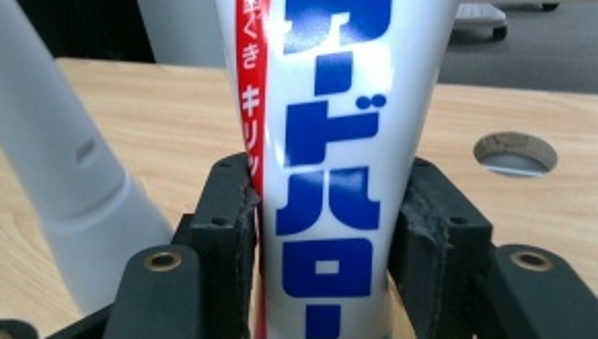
Question: Which one is closer up, pixel (229, 128) or pixel (588, 220)?
Answer: pixel (588, 220)

Question: I'm trying to tell which is farther from the camera, pixel (151, 266) or pixel (282, 292).
Answer: pixel (282, 292)

Question: Please tell me the depth of pixel (151, 130) as seen from the camera. (in centimetres)
Answer: 38.1

Question: Q: distance between pixel (282, 292) and pixel (151, 266), in centimetres?
Answer: 3.0

Question: Is pixel (562, 161) farther from the camera than pixel (494, 19)?
Answer: no

Question: Straight-line distance, pixel (494, 19) to pixel (229, 128), in centimetres?
Answer: 150.3

